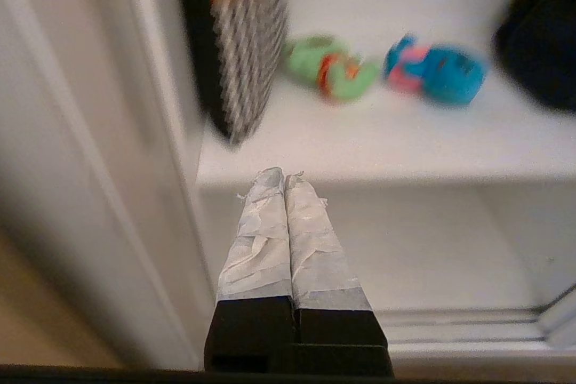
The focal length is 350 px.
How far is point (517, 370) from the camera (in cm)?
78.2
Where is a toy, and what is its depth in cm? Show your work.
Location: (437, 71)
Edges: (387, 54), (480, 86)
Apparent size = sqrt((480 - 387)**2 + (86 - 54)**2) = 98 px
Actual size ~ 16.0 cm
Distance from the camera = focal length * actual size / apparent size = 350 * 16.0 / 98 = 57.1 cm
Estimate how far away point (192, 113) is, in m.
0.50
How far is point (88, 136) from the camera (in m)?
0.32
